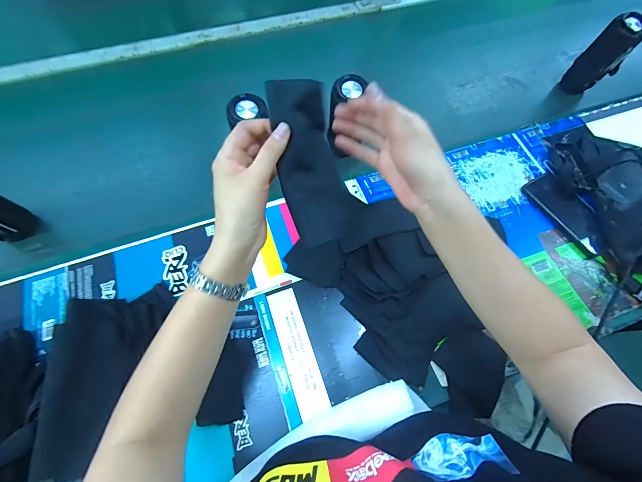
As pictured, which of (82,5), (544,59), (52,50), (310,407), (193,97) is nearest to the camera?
(310,407)

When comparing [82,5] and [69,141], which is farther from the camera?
[82,5]

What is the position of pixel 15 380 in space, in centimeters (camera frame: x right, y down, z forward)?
(-37.5, 17.1, 36.5)

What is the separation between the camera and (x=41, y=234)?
0.519 m

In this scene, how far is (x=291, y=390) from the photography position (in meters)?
0.404

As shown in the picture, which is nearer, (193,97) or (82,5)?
(193,97)

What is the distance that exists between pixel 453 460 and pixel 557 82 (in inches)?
31.84

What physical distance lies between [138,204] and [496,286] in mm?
561

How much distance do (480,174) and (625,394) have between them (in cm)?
41.2

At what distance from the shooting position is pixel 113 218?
511 mm

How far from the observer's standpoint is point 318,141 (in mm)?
323

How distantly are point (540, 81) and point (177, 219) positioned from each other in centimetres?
83.7

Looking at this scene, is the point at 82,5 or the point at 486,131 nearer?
the point at 486,131

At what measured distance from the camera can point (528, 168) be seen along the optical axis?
1.876 ft

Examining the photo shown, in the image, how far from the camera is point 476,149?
588 mm

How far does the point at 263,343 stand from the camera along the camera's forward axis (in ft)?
1.417

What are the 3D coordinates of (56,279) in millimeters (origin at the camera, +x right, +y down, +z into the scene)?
(-409, 59, 460)

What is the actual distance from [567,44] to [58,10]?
5.488 ft

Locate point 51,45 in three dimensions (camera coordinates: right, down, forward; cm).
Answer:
(-96.7, -70.0, 106.6)

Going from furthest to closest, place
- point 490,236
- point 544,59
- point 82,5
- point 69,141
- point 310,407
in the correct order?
1. point 82,5
2. point 544,59
3. point 69,141
4. point 310,407
5. point 490,236

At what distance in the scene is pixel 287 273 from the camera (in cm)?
47.6

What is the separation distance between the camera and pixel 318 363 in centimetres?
41.9

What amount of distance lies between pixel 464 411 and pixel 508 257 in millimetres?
245
